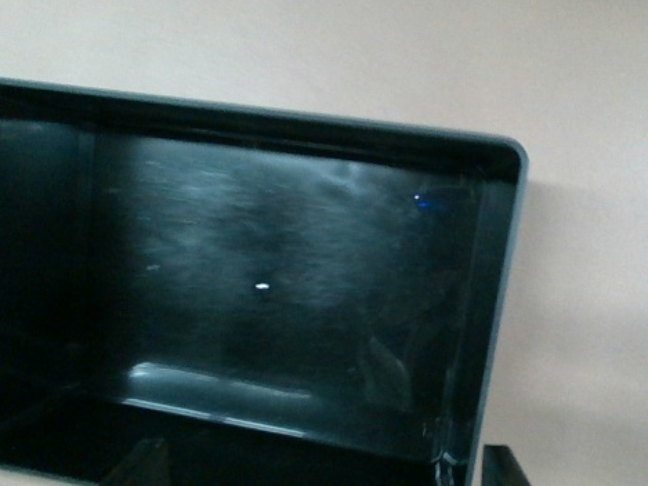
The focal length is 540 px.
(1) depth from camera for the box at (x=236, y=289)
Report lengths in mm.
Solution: Close to 384 mm.
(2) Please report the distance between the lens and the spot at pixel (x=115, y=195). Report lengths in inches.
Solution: It's roughly 15.5 in from the lens.
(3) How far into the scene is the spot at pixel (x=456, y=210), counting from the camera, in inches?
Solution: 13.6 in from the camera.
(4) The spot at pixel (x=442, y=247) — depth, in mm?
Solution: That's 350 mm.
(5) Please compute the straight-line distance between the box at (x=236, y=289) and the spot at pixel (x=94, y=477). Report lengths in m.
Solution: 0.144 m
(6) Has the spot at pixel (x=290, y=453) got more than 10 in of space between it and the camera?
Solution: yes
